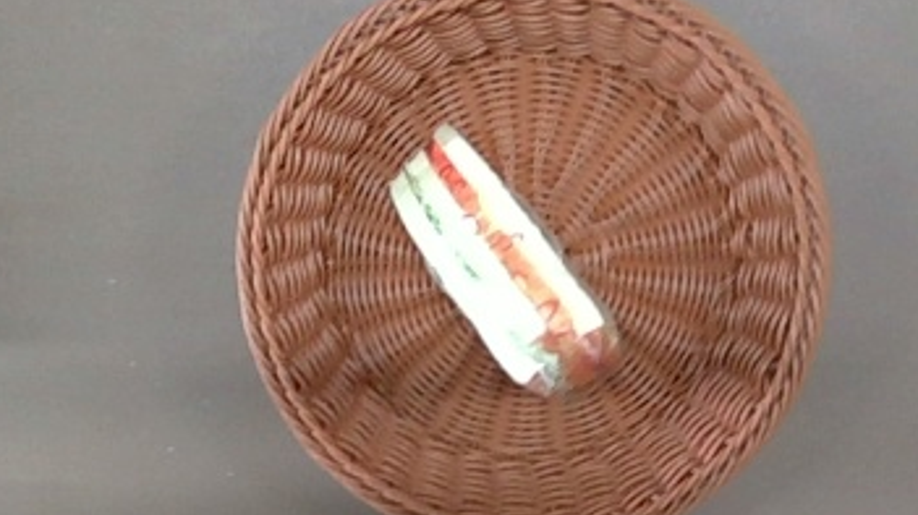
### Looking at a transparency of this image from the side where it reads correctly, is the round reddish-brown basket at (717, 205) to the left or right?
Right

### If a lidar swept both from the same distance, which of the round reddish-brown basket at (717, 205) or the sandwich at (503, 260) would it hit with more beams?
The round reddish-brown basket

